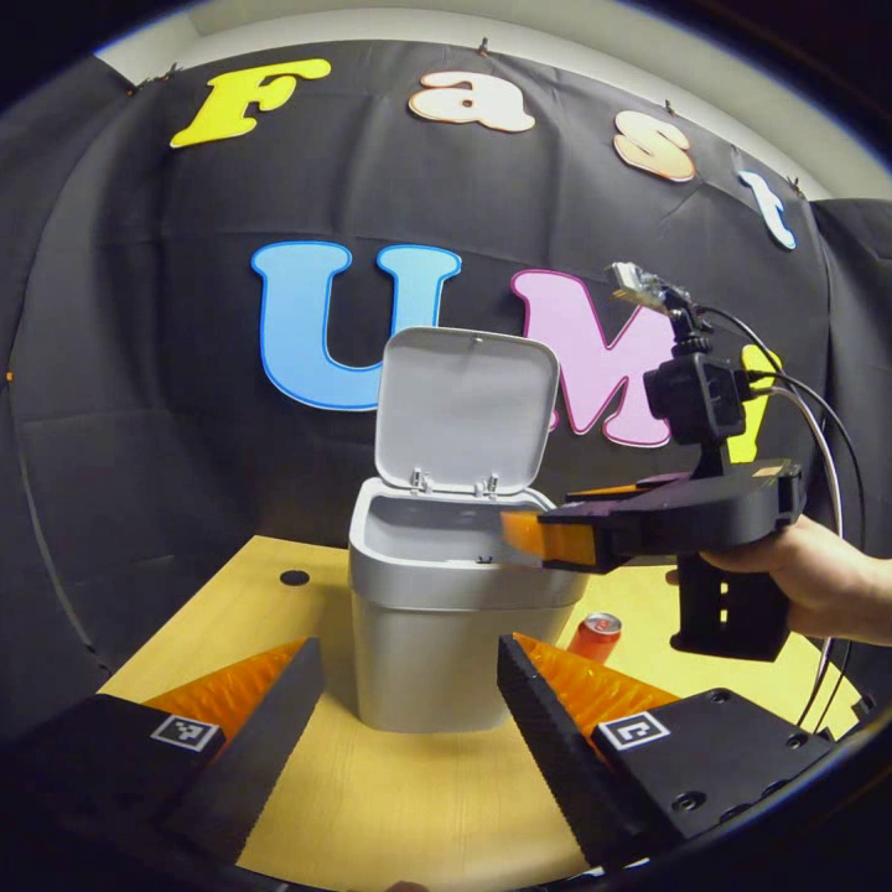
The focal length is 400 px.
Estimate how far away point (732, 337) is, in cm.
56.2
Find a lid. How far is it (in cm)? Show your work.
Location: (465, 379)
Endpoints: (379, 403), (548, 421)
Size in pixels = √((548 - 379)² + (421 - 403)²) = 170 px
Actual size ≈ 19.5 cm
Distance from the camera = focal length × actual size / size in pixels = 400 × 19.5 / 170 = 45.9 cm
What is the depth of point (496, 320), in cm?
57.7
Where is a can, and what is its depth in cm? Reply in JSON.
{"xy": [596, 636], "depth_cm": 43.8}
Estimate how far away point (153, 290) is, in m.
0.528
